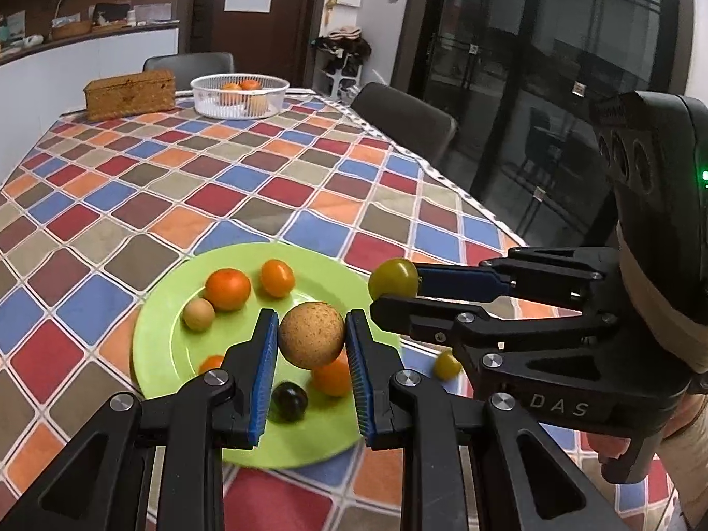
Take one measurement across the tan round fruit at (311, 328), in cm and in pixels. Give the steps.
Physical size ≈ 2.6 cm
Edges: (311, 301), (311, 369)
Size in the image = 369 − 301 = 68 px
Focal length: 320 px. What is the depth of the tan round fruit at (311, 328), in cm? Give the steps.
Distance = focal length × physical size ÷ size in the image = 320 × 2.6 ÷ 68 = 12.2 cm
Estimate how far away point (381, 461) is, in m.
0.187
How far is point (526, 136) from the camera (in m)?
1.153
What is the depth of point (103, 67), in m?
1.304
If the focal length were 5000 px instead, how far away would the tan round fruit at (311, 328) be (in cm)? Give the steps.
Distance = focal length × physical size ÷ size in the image = 5000 × 2.6 ÷ 68 = 191.2 cm
